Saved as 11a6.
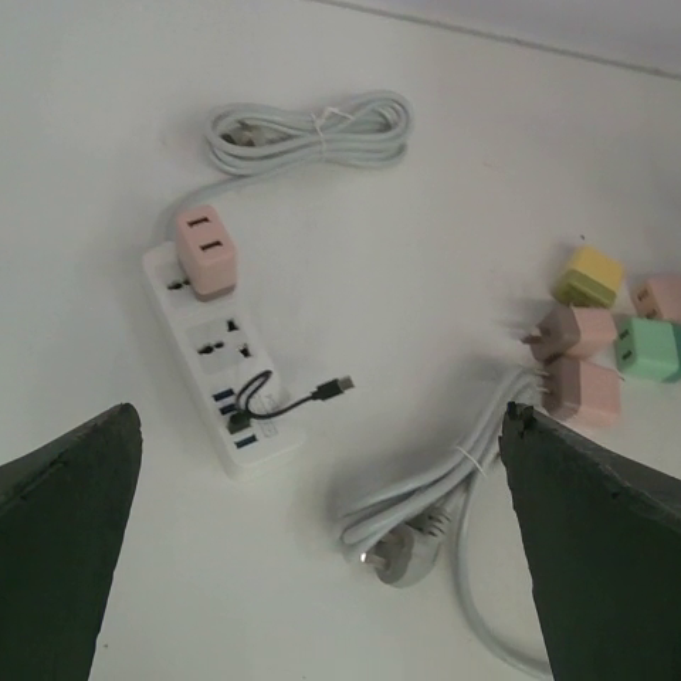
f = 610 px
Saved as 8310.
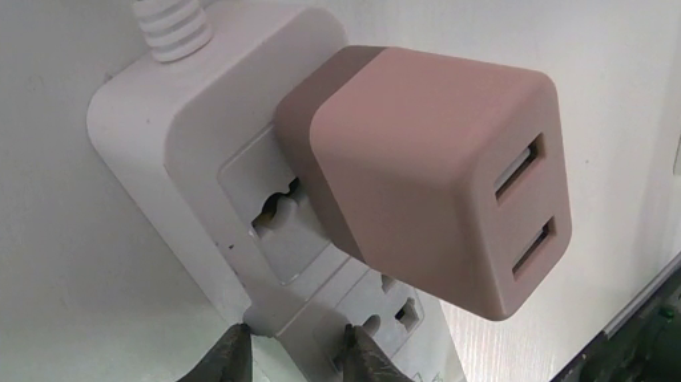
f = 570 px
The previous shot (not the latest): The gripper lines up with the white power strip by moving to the left.
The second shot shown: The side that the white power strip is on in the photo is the left.
